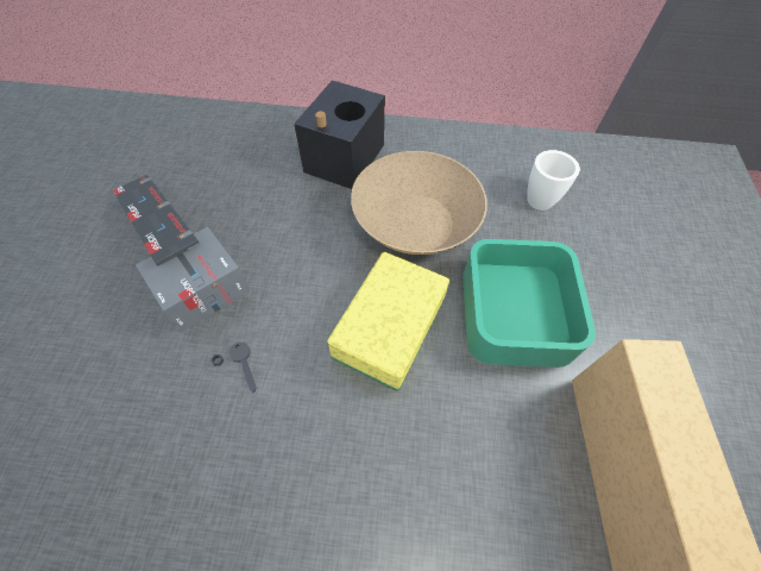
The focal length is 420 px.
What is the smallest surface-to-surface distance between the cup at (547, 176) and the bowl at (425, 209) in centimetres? 6.3 cm
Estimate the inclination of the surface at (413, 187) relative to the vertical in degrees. 41°
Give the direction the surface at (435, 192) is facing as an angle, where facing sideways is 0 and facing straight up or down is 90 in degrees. 42°
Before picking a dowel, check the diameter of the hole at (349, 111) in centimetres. 3.5 cm
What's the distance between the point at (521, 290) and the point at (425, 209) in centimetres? 14.2 cm
